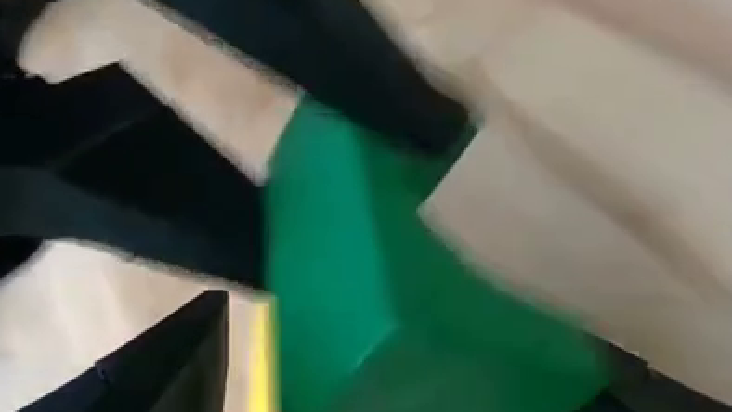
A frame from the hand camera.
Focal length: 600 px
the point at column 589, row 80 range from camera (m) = 0.213
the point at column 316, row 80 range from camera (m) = 0.080
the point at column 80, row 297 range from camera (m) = 0.322
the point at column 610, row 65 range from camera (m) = 0.211
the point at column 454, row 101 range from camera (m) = 0.089
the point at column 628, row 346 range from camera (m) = 0.179
